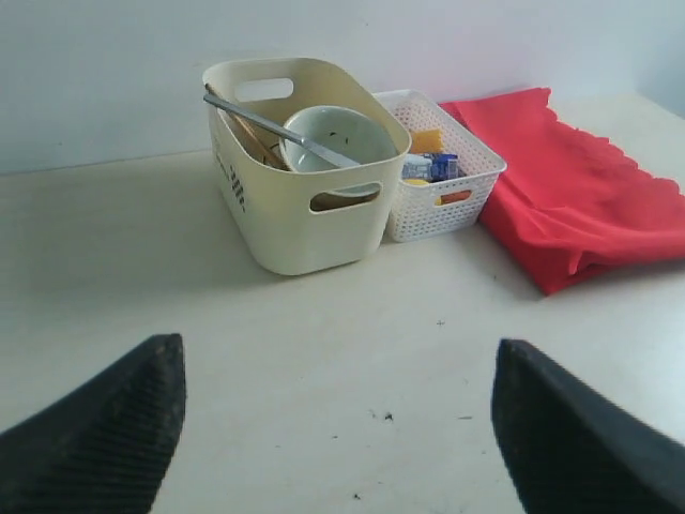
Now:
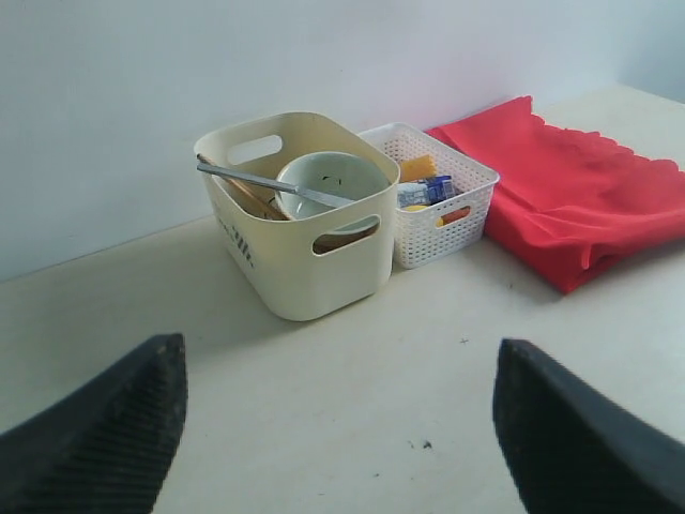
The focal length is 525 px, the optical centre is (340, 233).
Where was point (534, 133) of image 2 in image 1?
[546, 127]
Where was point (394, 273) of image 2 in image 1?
[383, 244]
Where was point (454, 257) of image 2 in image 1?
[444, 238]
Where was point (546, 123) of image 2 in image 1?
[558, 120]
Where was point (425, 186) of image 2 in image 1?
[430, 162]
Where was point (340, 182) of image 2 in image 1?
[347, 141]
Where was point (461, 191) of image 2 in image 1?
[465, 173]
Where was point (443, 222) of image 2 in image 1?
[441, 201]
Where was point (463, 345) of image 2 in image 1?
[440, 326]
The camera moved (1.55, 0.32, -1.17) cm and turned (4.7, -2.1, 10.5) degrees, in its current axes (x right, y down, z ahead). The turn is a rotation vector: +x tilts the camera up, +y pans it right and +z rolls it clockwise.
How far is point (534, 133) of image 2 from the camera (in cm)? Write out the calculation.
Match in image 1: (546, 127)
Lens distortion: small
Without the rotation = (546, 127) rotated by (-4.7, 2.1, -10.5) degrees = (546, 133)
Disparity in x = 546 − 534 = 12 px
Pixels from centre = 546 − 340 = 206 px
Depth = (focal length × move right − pixels from centre × move ahead) ÷ disparity = (525 × 1.55 − 206 × (-1.17)) ÷ 12 = (813.75 − (-241.02)) ÷ 12 = 1054.77 ÷ 12 = 87.9 cm
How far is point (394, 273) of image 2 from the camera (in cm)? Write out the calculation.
Match in image 1: (383, 244)
Lens distortion: small
Without the rotation = (383, 244) rotated by (-4.7, 2.1, -10.5) degrees = (408, 277)
Disparity in x = 408 − 394 = 14 px
Pixels from centre = 408 − 340 = 68 px
Depth = (focal length × move right − pixels from centre × move ahead) ÷ disparity = (525 × 1.55 − 68 × (-1.17)) ÷ 14 = (813.75 − (-79.56)) ÷ 14 = 893.31 ÷ 14 = 63.8 cm
